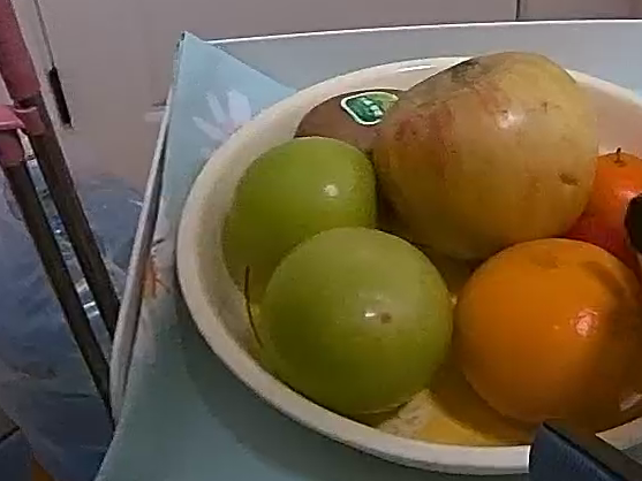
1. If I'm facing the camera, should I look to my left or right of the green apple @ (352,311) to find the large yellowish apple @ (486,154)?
Left.
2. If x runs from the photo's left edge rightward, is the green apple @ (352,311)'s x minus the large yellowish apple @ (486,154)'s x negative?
Yes.
